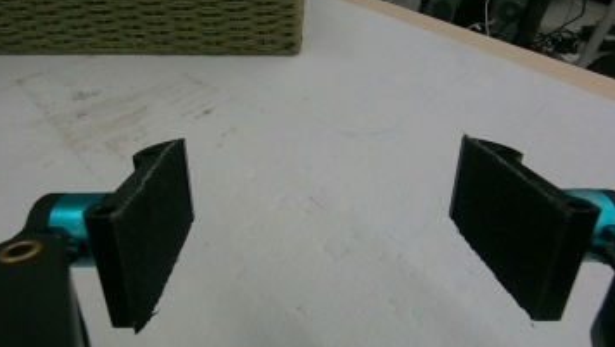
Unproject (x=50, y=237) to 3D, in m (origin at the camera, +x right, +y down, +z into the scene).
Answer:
(-0.049, 0.012, 0.069)

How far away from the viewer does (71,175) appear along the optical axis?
0.834 feet

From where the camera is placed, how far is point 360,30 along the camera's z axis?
42.1 centimetres

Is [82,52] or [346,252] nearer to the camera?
[346,252]

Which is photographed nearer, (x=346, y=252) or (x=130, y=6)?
(x=346, y=252)

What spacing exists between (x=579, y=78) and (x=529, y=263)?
37.1cm

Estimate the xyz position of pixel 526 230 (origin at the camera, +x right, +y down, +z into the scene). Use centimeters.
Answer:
(4.8, 1.3, 8.3)

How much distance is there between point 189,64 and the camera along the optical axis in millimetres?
363

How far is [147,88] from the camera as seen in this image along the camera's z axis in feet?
1.092

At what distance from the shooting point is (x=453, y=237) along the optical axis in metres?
0.224

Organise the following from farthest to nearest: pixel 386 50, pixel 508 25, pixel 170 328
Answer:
pixel 508 25, pixel 386 50, pixel 170 328

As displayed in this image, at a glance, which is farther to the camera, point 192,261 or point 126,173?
point 126,173

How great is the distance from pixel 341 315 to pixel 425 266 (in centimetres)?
5.6

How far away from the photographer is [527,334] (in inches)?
7.22

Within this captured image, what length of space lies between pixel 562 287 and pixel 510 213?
0.018 metres

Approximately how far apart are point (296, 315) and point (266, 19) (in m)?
0.272

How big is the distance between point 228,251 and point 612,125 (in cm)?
30.9

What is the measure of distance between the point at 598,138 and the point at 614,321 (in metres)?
0.282

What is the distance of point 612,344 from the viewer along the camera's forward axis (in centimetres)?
6.7

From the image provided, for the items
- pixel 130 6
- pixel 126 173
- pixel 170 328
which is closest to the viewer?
pixel 170 328

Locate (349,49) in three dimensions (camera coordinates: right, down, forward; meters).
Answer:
(0.043, -0.127, 0.388)

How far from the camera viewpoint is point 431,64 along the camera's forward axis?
368 millimetres

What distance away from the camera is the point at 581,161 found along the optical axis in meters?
0.273
